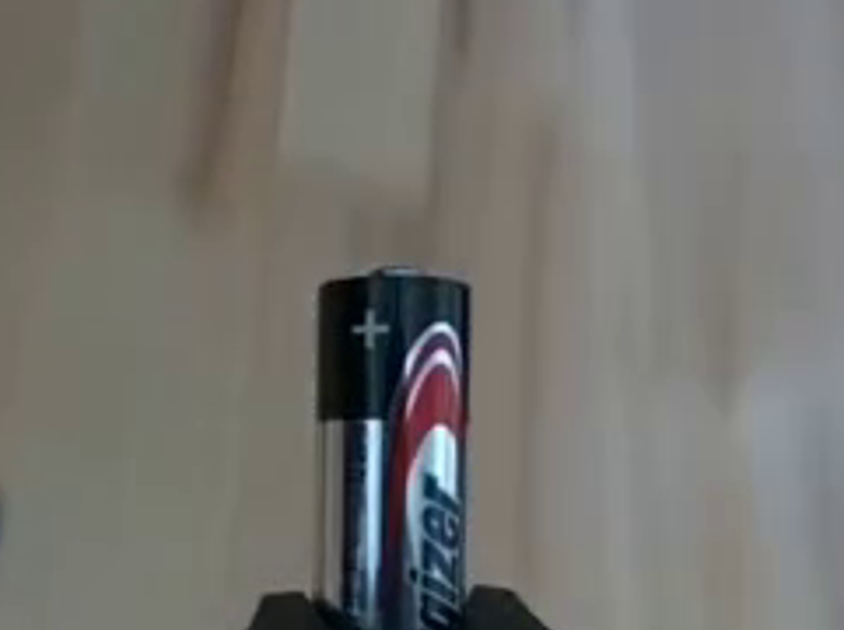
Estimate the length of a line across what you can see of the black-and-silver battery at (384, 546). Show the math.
Physical span ≈ 1.3 cm
Endpoints: (320, 546), (464, 548)
Span in pixels = √((464 - 320)² + (548 - 546)²) = 144 px
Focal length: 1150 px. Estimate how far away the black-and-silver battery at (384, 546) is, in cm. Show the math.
Depth = focal length · physical span / span in pixels = 1150 · 1.3 / 144 = 10.4 cm
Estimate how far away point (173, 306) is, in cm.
24.5
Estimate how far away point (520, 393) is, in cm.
27.4
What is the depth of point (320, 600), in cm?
10.2
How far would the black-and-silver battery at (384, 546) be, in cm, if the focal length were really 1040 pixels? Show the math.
Depth = focal length · physical span / span in pixels = 1040 · 1.3 / 144 = 9.4 cm
